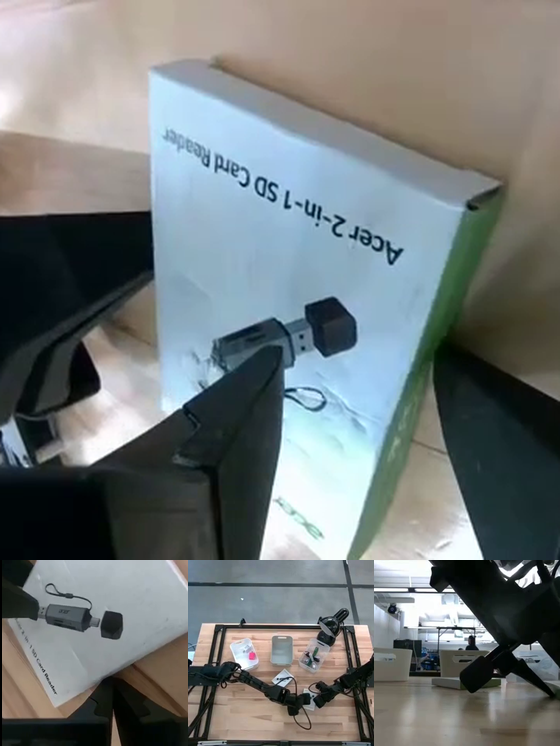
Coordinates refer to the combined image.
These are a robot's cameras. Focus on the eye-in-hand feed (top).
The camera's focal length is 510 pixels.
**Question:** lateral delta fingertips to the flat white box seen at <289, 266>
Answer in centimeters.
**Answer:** 1.7 cm to the left

